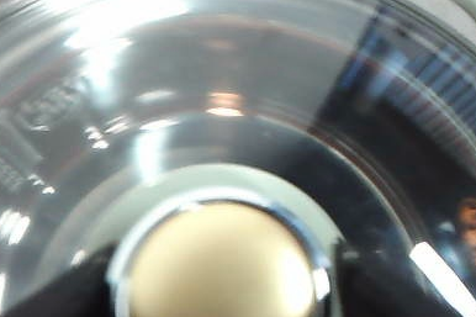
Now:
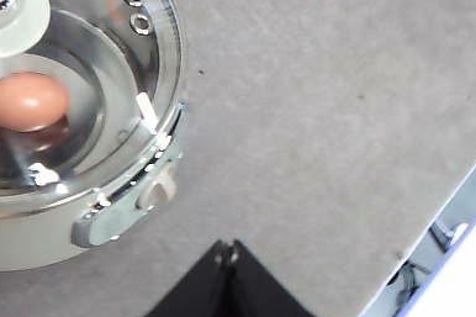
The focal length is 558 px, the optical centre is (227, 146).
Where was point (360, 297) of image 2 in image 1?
out of view
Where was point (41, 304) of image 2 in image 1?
out of view
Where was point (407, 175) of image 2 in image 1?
out of view
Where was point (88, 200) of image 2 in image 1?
out of view
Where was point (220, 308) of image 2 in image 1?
on the gripper
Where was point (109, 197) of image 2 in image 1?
out of view
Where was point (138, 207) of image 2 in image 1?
out of view
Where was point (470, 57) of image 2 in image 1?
out of view
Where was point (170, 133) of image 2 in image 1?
out of view
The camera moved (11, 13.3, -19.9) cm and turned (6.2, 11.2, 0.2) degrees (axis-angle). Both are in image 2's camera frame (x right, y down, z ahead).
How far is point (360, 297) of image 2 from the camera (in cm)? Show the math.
Same point in image 1: out of view, so can't triangulate
Depth ≈ 47.1 cm
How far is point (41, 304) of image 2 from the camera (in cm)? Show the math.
Same point in image 1: out of view, so can't triangulate
Depth ≈ 41.9 cm
